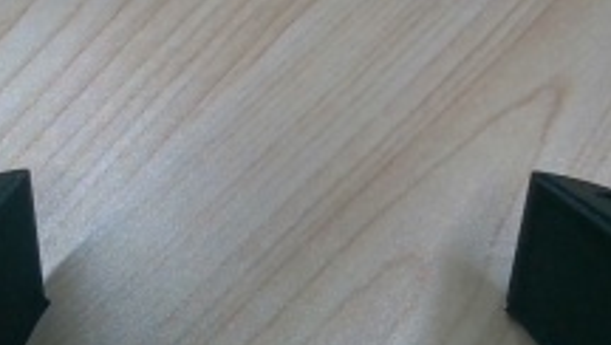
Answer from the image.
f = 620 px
Distance from camera to the point at column 383, row 9: does it exceed 2 inches? Write 1 for yes and 0 for no. 1
How far would I have to move to get from the point at column 581, row 196 to the point at column 431, row 106 in a straight line? 1.8 inches
Checking: how far is the point at column 431, row 106 from my camera right now? 4.9 inches
Please tell me the depth of the point at column 165, row 32 as seen from the camera. 5.0 inches
Compute the depth of the point at column 581, row 196 in camera coordinates. 3.3 inches
Estimate, in the real 3D scene, the distance from the point at column 43, row 202 to the point at column 236, row 250. 1.4 inches
depth from camera for the point at column 43, row 202 4.2 inches
Could you estimate how far the point at column 233, row 241 is from the camera? 4.2 inches
